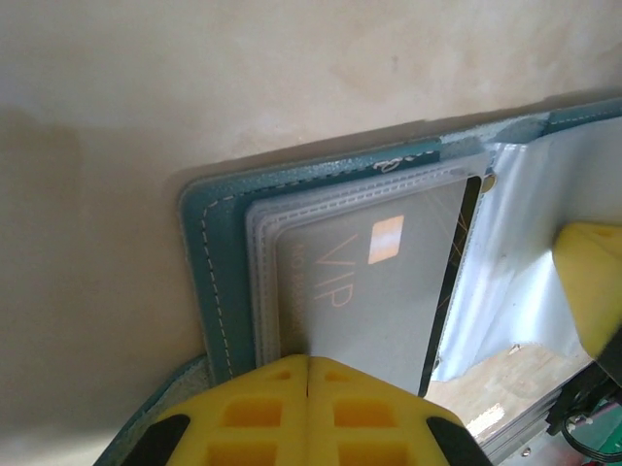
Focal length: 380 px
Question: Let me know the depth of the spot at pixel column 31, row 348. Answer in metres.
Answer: Close to 0.065 metres.

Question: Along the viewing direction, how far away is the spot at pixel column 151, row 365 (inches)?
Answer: Maybe 3.2 inches.

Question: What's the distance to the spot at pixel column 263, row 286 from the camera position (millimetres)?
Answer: 77 millimetres or so.

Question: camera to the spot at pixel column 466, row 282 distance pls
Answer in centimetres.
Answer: I'd say 12.0 centimetres.

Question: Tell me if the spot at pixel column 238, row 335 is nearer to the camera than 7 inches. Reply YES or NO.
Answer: YES

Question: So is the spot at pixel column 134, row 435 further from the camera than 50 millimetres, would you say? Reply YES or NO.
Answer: YES

